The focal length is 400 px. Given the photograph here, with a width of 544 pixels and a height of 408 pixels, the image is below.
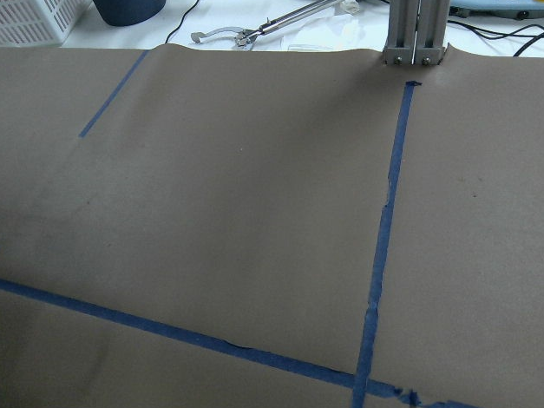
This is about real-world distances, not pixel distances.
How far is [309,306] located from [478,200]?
18.3 cm

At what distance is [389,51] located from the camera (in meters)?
0.48

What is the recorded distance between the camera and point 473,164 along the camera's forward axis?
391 mm

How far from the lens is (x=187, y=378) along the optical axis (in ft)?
1.04

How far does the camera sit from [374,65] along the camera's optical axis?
506 millimetres

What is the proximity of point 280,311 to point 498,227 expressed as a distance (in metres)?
0.20

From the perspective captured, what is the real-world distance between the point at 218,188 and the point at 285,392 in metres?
0.22

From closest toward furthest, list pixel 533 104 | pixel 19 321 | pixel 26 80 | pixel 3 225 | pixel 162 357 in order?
1. pixel 162 357
2. pixel 19 321
3. pixel 533 104
4. pixel 3 225
5. pixel 26 80

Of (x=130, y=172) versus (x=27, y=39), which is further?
(x=27, y=39)

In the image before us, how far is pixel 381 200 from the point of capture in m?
0.38

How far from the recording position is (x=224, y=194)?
424mm

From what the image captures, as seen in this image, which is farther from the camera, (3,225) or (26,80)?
(26,80)

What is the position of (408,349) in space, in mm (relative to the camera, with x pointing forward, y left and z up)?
(301, -102, -109)

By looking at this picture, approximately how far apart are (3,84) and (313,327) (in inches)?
25.13

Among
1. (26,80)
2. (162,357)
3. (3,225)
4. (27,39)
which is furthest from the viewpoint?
(27,39)

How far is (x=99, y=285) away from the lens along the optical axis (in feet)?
1.26

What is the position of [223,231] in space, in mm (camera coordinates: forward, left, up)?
(396, 48, -27)

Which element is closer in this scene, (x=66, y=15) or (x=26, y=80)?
(x=26, y=80)

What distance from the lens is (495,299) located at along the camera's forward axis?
12.28 inches

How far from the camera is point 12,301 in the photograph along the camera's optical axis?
0.39 m

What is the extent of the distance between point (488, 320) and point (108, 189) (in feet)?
1.30

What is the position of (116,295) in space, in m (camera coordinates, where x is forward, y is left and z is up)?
(0.374, 0.145, -0.085)

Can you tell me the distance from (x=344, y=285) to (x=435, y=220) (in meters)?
0.10
